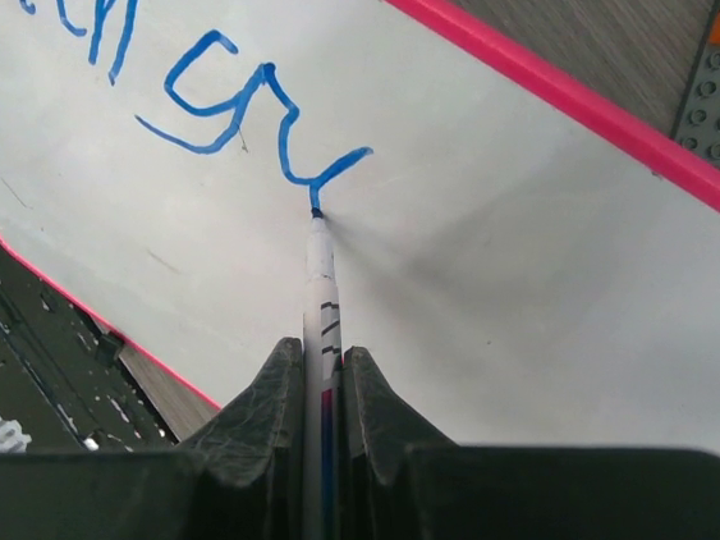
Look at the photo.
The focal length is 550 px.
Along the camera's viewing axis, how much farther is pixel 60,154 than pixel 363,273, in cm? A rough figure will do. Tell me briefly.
Approximately 5 centimeters.
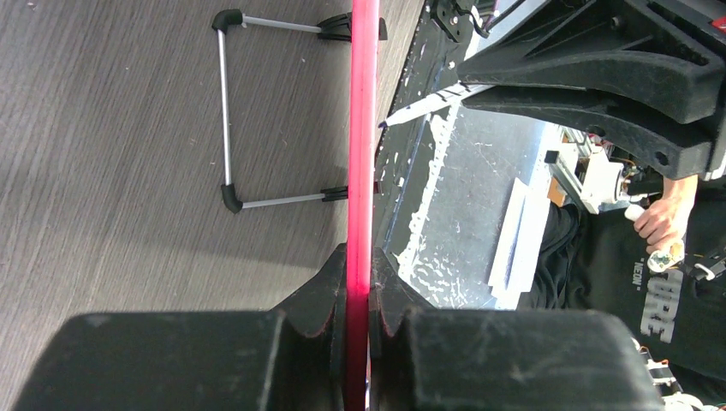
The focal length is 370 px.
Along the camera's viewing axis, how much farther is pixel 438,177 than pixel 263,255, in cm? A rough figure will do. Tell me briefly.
Approximately 18 centimeters.
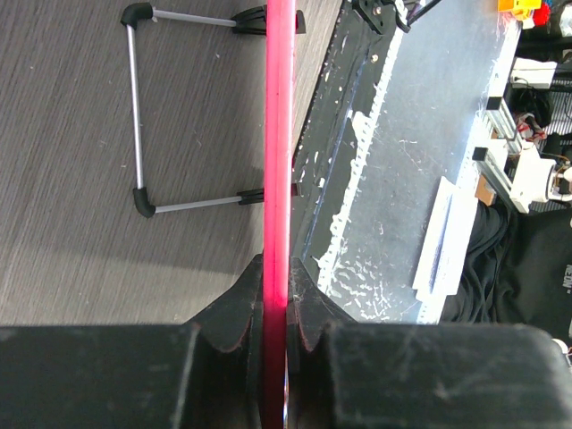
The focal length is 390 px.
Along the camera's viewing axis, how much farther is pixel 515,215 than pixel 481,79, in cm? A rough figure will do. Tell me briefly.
Approximately 35 centimeters.
